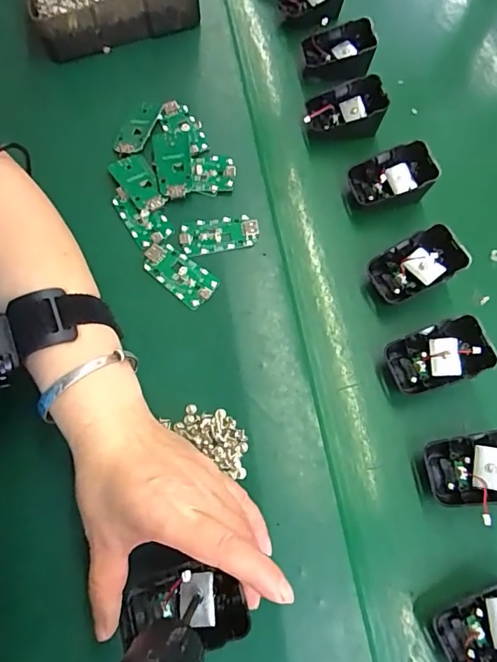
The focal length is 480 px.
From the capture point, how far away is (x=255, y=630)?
0.292 metres

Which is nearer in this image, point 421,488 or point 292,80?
point 421,488

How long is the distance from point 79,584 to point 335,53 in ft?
1.646

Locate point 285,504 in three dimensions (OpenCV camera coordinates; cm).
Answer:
(2.5, 11.6, 32.1)

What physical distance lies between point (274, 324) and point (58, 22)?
355 mm

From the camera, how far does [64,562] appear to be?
1.000 ft

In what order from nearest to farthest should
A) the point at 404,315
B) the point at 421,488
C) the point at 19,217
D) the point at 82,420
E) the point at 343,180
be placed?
1. the point at 82,420
2. the point at 19,217
3. the point at 421,488
4. the point at 404,315
5. the point at 343,180

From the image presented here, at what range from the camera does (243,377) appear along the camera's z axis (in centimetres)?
35.5

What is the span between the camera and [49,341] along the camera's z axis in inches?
11.04

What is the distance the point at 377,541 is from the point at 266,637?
94mm

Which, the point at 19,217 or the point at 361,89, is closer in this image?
the point at 19,217

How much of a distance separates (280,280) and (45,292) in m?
0.181

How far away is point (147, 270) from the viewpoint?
0.389 metres

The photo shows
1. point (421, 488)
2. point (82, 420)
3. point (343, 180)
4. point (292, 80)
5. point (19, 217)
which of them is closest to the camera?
point (82, 420)

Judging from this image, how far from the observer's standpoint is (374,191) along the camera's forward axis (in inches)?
16.29

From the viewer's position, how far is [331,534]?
0.314 meters

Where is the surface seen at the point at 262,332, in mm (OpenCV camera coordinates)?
(10, 1, 368)

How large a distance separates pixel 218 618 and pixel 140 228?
292mm

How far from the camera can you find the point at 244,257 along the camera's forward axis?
39.5 centimetres

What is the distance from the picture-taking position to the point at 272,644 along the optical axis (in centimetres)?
28.8

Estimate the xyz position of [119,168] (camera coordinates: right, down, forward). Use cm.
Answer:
(-11.4, -14.3, 42.4)

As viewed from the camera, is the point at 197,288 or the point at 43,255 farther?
the point at 197,288

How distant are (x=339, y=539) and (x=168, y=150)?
33.9 centimetres
